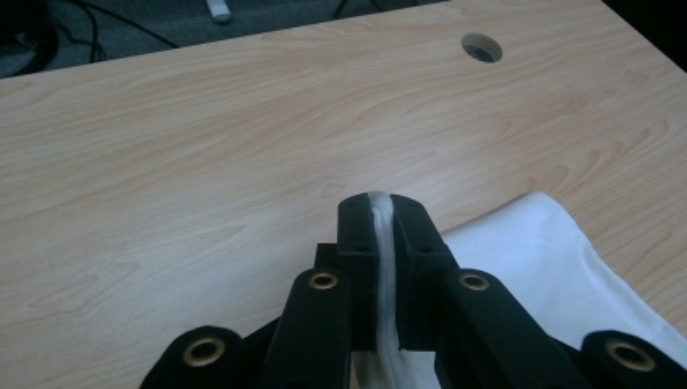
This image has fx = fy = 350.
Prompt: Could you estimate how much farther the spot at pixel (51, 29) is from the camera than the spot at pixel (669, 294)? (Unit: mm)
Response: 941 millimetres

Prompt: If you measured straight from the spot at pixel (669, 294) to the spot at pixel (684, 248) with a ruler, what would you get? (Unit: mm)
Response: 54 millimetres

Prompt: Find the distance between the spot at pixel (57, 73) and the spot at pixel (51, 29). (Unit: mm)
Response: 1297 millimetres

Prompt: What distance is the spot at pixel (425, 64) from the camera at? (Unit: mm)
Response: 374 millimetres

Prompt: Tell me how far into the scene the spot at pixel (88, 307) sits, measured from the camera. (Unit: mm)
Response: 217 millimetres

